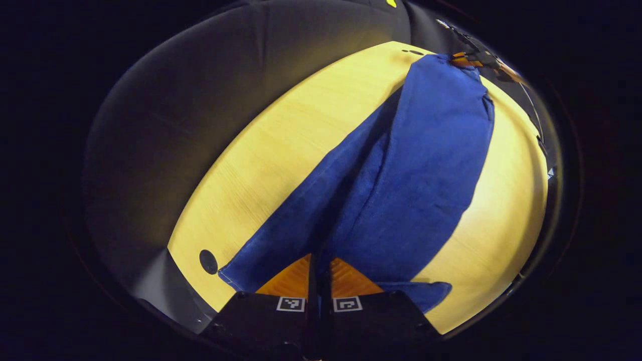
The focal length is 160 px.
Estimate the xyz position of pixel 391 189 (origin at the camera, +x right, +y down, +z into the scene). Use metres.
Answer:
(0.072, 0.006, 0.151)

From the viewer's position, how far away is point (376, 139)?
0.172 metres

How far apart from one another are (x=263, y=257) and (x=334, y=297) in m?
0.117

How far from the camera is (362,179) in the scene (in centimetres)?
15.8

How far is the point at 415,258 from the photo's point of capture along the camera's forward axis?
0.420 feet

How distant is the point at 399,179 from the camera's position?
0.499 feet

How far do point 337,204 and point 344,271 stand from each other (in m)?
0.077

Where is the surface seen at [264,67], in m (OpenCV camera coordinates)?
(-0.078, -0.187, 0.157)

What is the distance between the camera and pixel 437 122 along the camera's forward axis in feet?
0.524

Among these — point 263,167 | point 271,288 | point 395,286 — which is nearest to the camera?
point 271,288

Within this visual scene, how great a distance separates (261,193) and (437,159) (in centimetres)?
22.4

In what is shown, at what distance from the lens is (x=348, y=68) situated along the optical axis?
0.766 feet

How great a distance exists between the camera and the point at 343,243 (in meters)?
0.145

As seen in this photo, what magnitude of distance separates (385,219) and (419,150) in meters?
0.097

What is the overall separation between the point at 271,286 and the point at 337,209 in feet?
0.340

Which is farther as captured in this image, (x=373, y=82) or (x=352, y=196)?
(x=373, y=82)

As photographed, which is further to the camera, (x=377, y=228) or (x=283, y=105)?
(x=283, y=105)

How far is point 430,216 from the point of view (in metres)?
0.139

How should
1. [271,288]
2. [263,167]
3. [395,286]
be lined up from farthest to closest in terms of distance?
[263,167] > [395,286] > [271,288]

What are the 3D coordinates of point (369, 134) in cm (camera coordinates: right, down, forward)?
(5.9, -6.8, 17.6)

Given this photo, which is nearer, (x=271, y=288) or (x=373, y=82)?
(x=271, y=288)

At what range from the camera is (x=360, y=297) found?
2.52 inches

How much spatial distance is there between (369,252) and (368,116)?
0.184 meters
